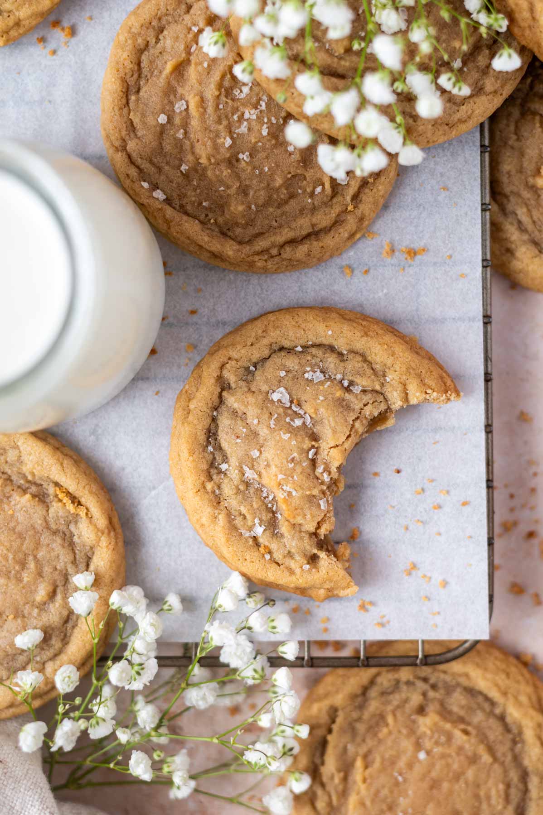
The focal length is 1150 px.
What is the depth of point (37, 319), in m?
0.289
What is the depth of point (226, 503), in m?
0.334
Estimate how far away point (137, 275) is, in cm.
30.1
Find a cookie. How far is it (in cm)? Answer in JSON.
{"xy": [290, 437], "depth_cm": 32.9}
